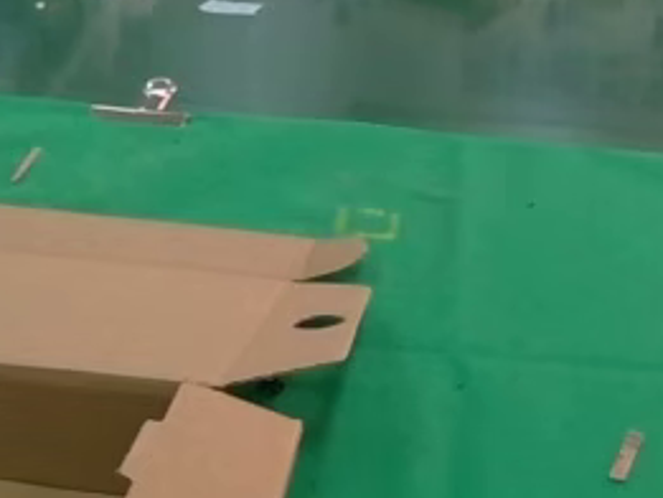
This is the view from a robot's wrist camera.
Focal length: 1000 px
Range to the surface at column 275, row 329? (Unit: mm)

The depth is 483 millimetres.

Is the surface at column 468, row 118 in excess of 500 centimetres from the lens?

No.

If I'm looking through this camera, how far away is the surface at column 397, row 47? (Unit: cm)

The camera is 304.4 centimetres from the surface at column 397, row 47.

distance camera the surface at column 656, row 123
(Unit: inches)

The depth is 103.3 inches.

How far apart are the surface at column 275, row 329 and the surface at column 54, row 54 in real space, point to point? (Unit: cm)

I get 261.9 centimetres.

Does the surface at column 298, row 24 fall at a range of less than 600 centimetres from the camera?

Yes.

